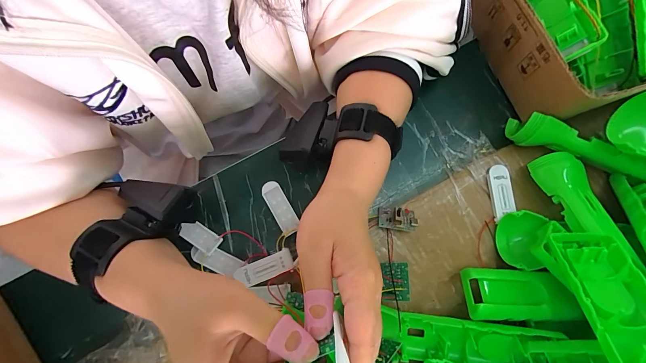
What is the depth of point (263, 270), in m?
0.276
